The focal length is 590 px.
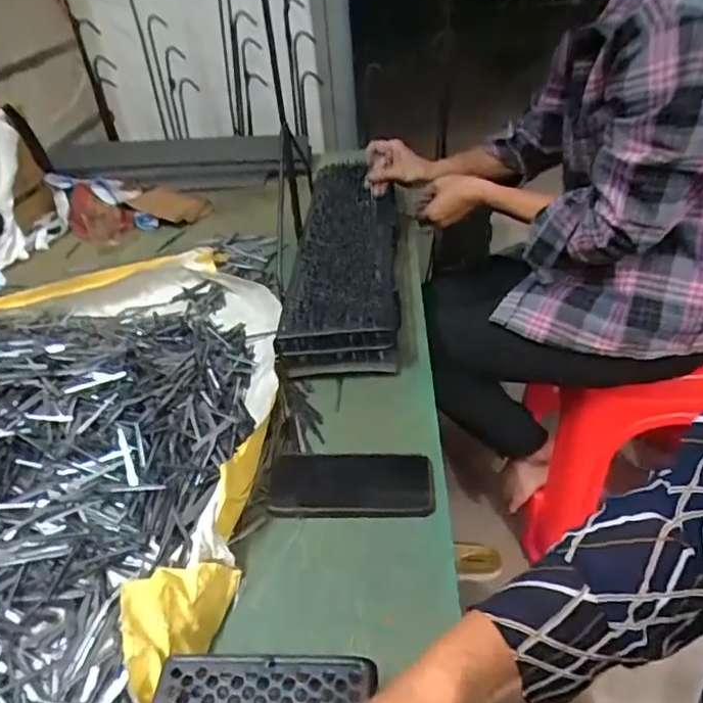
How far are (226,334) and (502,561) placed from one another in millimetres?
793

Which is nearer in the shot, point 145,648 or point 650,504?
point 650,504

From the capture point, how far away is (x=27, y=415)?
25.58 inches

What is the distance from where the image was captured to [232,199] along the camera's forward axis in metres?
1.388

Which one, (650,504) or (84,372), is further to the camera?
(84,372)

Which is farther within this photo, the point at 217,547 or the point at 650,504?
the point at 217,547

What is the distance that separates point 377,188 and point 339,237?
0.171 metres

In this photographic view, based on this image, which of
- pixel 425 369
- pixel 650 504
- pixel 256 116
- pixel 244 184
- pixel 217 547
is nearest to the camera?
pixel 650 504

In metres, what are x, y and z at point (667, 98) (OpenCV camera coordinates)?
(0.355, -0.284, 0.666)

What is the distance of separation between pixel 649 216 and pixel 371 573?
0.567 metres

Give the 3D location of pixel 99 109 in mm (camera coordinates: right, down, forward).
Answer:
(-833, -799, 1936)

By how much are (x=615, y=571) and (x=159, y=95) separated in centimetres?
212.0

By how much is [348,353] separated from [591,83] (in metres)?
0.454

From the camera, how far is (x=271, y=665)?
0.401 m

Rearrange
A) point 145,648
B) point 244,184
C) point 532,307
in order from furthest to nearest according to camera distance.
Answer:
point 244,184, point 532,307, point 145,648

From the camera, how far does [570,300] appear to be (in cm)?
89.4

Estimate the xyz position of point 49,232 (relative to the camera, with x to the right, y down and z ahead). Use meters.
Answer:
(-0.625, -0.246, 1.207)

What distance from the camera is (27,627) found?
48.5 centimetres

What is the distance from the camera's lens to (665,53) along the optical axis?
652 millimetres

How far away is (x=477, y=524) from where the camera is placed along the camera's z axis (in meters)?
1.280

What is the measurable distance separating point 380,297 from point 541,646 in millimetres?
539

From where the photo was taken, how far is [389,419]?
2.284 feet

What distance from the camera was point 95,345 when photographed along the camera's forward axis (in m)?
0.774
